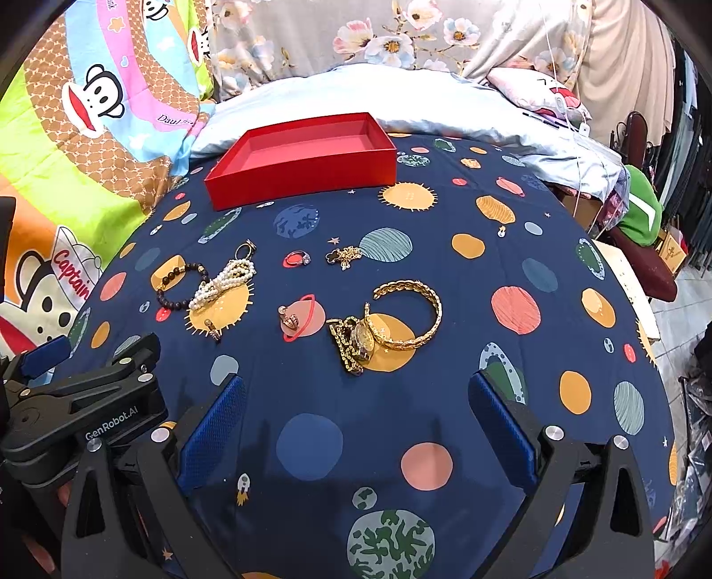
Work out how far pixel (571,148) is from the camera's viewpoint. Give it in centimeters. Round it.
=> Roughly 46 centimeters.
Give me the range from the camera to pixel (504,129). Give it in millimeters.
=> I'd say 458 millimeters.
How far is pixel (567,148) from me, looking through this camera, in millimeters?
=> Depth: 457 millimeters.
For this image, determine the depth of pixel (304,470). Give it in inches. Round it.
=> Estimated at 5 inches.
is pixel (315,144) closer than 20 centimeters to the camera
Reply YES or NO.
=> NO.
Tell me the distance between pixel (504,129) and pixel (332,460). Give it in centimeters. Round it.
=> I'd say 66 centimeters.
